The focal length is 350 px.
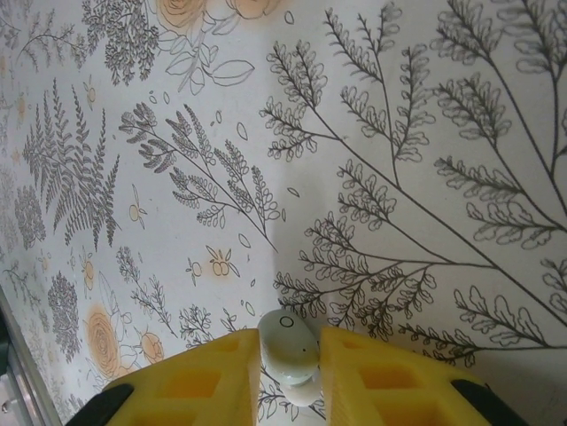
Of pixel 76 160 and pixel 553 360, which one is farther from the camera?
pixel 76 160

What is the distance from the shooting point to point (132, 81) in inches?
6.23

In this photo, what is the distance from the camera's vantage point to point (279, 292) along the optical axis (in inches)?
4.36

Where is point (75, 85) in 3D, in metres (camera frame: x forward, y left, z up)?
(0.198, 0.122, 0.073)

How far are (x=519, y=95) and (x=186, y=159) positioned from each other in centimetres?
11.0

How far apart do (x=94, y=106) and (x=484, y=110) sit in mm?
188

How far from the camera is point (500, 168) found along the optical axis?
0.070m

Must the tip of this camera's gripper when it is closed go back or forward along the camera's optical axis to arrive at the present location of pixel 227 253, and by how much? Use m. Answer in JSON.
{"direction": "forward", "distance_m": 0.032}

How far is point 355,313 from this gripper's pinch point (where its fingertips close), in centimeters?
2.0

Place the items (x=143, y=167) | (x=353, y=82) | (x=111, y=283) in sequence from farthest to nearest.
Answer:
(x=111, y=283) > (x=143, y=167) > (x=353, y=82)

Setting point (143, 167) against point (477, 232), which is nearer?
point (477, 232)

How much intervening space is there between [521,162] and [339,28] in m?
0.055

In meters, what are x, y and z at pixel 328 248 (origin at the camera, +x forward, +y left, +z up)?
(0.098, -0.012, -0.010)

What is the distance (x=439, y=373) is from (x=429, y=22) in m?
0.074

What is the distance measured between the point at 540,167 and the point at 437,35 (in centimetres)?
3.6

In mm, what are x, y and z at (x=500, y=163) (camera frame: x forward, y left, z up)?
(70, -44, 10)

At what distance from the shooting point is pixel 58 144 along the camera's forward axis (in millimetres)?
221

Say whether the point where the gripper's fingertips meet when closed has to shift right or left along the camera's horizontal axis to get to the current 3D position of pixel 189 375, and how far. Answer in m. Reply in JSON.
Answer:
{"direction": "left", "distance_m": 0.021}

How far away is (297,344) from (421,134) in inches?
2.58

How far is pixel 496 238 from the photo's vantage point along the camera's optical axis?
0.235ft

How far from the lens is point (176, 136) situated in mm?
140

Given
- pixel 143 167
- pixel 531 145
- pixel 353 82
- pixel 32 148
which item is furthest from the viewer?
pixel 32 148

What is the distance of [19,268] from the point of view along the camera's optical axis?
0.978 feet

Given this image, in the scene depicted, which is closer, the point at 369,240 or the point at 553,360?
the point at 553,360

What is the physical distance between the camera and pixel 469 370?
0.252 feet

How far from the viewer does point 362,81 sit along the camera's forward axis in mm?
88

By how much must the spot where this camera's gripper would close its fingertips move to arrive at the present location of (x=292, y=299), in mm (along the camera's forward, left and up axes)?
(14, -1, 9)
